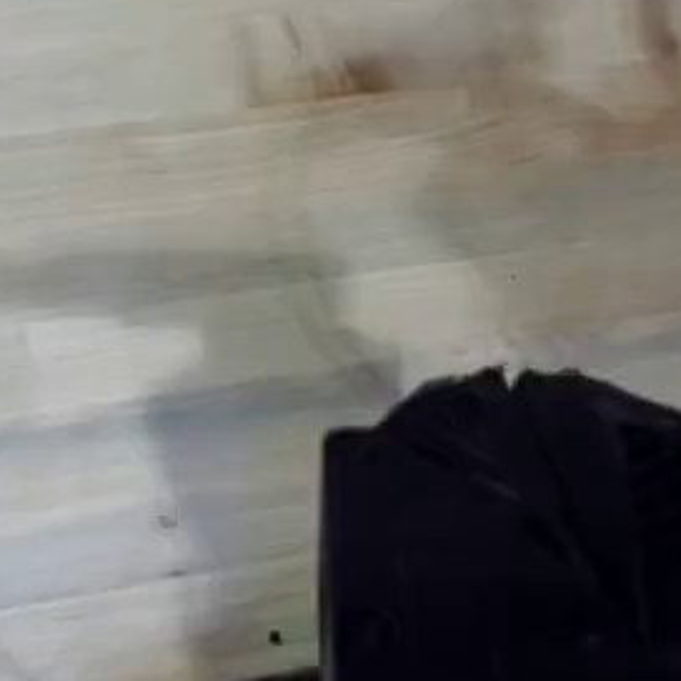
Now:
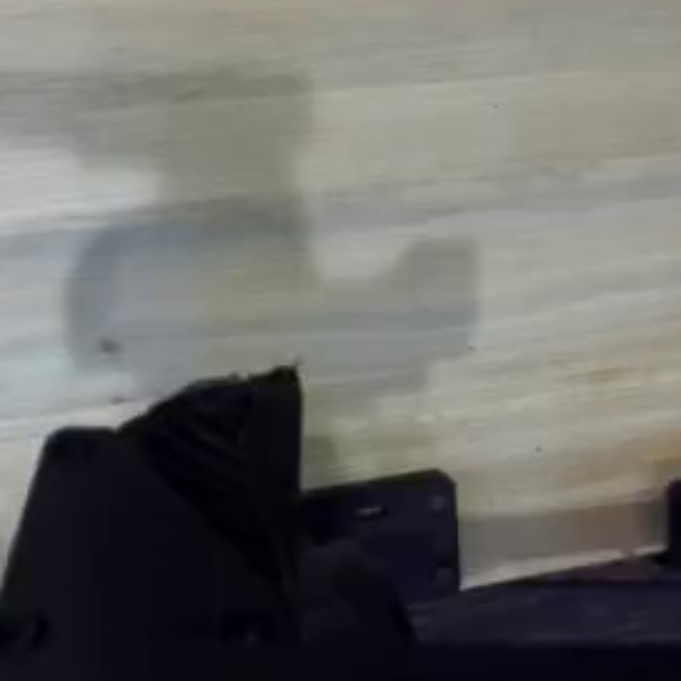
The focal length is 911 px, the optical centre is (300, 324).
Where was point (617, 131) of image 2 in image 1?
[630, 292]
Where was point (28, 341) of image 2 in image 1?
[89, 521]
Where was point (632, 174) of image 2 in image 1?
[649, 331]
